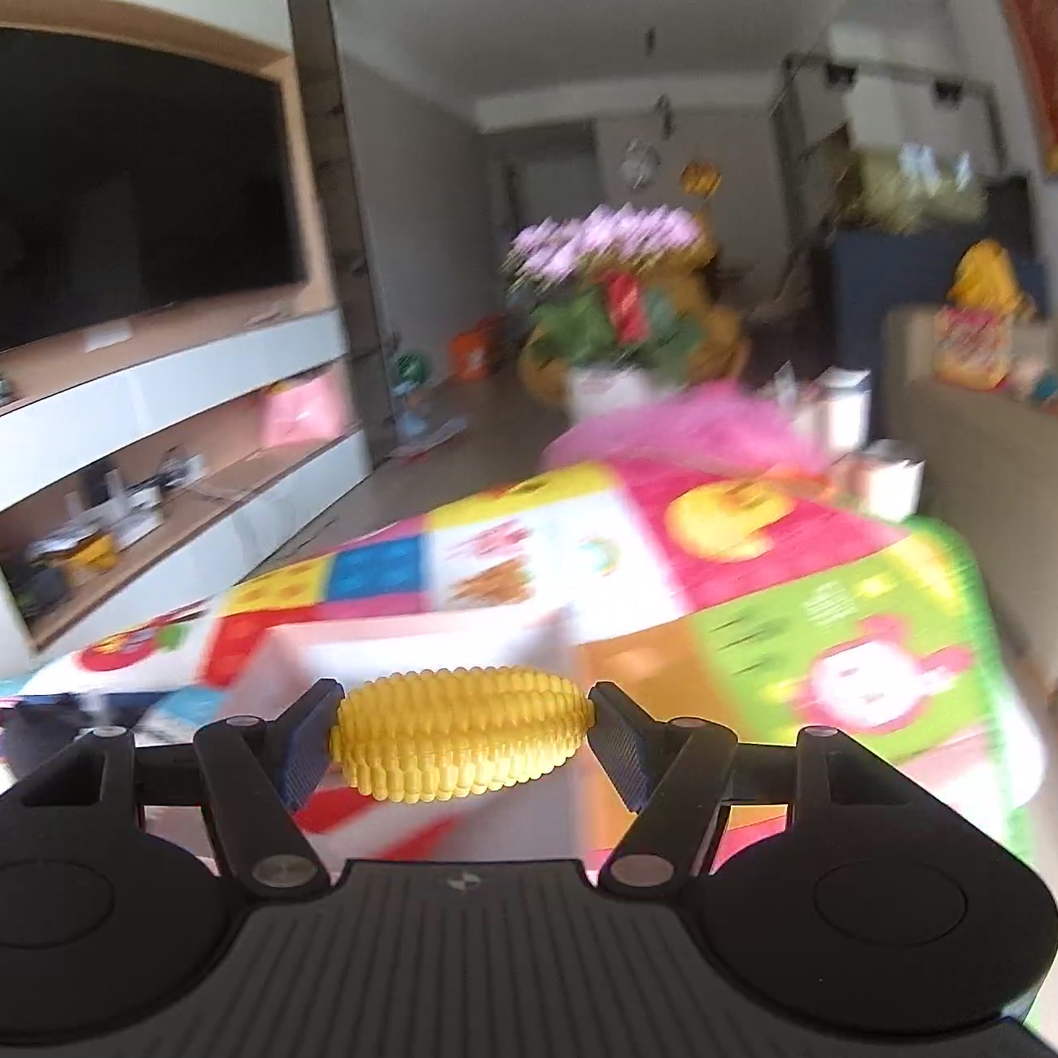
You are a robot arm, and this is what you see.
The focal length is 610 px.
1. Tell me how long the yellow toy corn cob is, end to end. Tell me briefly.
In real life, the yellow toy corn cob is about 5.3 cm long.
